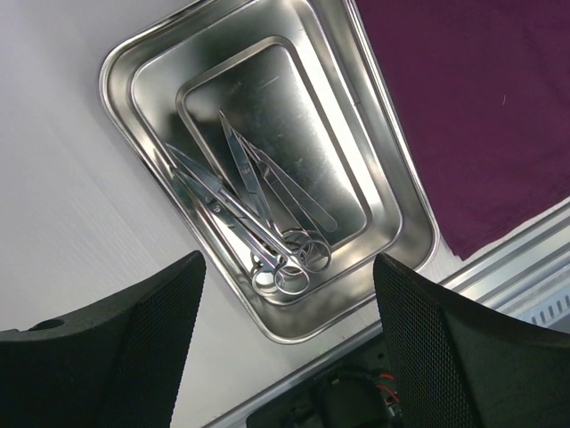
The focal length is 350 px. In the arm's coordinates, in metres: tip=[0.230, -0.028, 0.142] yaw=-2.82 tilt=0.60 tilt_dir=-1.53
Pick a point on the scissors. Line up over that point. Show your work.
Scissors: pixel (278, 262)
Where the gripper would land: (258, 195)
Offset right in the picture ≈ 0.015 m
Offset up in the picture ≈ -0.059 m
Picture right, in the arm's axes = (cos(yaw), sin(yaw)) = (cos(-2.82), sin(-2.82)) = (-0.949, -0.316)
Picture up, in the arm's axes = (-sin(yaw), cos(yaw)) = (0.316, -0.949)
Move = offset right × picture right + offset up × picture up = 0.015 × (-0.949, -0.316) + (-0.059) × (0.316, -0.949) = (-0.033, 0.051) m
Target = tip + move = (0.230, -0.028) + (-0.033, 0.051) = (0.197, 0.023) m
Length of the move = √((-0.033)² + 0.051²) = 0.061 m
Lined up already (within 0.02 m)? 0.061 ≥ 0.02, so no
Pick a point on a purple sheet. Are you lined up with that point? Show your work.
Purple sheet: pixel (476, 71)
Where the gripper would land: (258, 195)
Offset right in the picture ≈ 0.181 m
Offset up in the picture ≈ 0.097 m
Picture right, in the arm's axes = (cos(yaw), sin(yaw)) = (cos(-2.82), sin(-2.82)) = (-0.949, -0.316)
Picture up, in the arm's axes = (-sin(yaw), cos(yaw)) = (0.316, -0.949)
Move = offset right × picture right + offset up × picture up = 0.181 × (-0.949, -0.316) + 0.097 × (0.316, -0.949) = (-0.141, -0.149) m
Target = tip + move = (0.230, -0.028) + (-0.141, -0.149) = (0.089, -0.177) m
Length of the move = √((-0.141)² + (-0.149)²) = 0.205 m
Lined up (within 0.02 m)? 0.205 ≥ 0.02, so no
